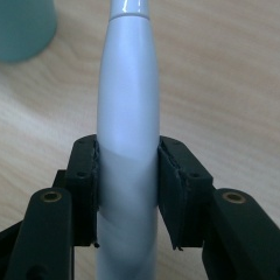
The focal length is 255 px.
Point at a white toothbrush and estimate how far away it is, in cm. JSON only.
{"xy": [126, 110], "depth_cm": 8.8}
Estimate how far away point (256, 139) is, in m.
0.171
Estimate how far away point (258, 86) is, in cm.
18.1
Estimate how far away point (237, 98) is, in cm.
18.0
